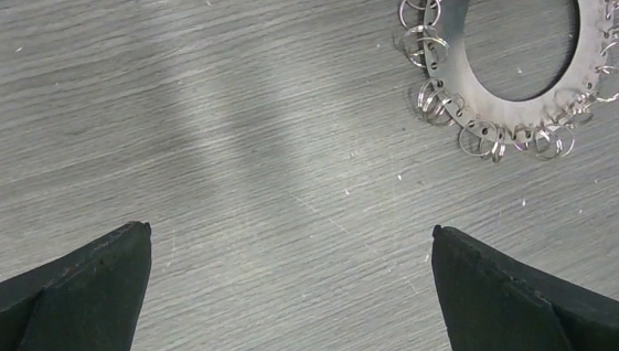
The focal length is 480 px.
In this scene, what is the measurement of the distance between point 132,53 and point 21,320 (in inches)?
7.19

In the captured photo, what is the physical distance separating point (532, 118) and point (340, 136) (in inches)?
5.23

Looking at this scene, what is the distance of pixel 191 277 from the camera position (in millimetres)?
261

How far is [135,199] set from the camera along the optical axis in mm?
245

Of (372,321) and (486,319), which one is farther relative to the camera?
(372,321)

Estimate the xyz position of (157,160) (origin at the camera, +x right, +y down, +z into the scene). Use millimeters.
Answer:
(-79, -8, 245)

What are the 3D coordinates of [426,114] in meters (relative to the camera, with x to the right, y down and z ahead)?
(0.070, -0.037, 0.288)

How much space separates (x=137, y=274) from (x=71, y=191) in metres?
0.125

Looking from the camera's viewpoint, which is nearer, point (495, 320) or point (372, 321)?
point (495, 320)

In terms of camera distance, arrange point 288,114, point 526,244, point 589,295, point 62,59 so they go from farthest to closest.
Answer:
point 526,244
point 288,114
point 62,59
point 589,295

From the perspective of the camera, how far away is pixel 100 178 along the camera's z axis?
0.239 meters

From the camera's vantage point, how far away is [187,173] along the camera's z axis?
0.251 meters

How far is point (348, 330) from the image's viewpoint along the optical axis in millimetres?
294

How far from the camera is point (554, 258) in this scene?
0.335 m

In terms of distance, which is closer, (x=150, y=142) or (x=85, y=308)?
(x=85, y=308)

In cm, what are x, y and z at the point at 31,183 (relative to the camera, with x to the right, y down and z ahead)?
(-13.7, 0.4, 22.9)

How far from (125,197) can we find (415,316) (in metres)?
0.192

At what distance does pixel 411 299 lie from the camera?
1.001 feet

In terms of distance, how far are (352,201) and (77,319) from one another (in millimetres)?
200

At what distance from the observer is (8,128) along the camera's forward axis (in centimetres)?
22.3

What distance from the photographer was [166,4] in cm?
23.5

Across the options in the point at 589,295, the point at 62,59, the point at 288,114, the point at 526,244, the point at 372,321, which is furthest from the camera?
the point at 526,244

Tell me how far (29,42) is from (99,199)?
8.2 centimetres
